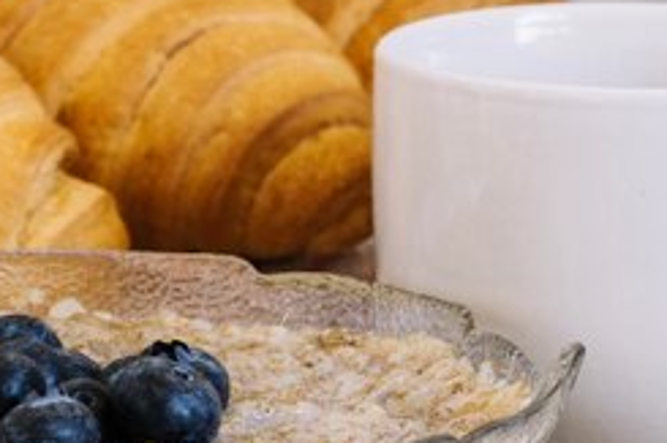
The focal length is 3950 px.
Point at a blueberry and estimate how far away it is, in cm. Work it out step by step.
Pixel: (164, 403)
Opposite edges: (110, 381), (219, 425)
Span in pixels = sqrt((219 - 110)**2 + (425 - 381)**2) = 118 px
Actual span ~ 1.8 cm
Distance from the camera = focal length * actual span / span in pixels = 3950 * 1.8 / 118 = 60.3 cm
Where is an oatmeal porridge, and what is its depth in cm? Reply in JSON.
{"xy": [251, 433], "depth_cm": 62.0}
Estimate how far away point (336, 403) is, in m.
0.635
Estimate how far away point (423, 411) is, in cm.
63.1
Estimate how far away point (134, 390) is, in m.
0.610
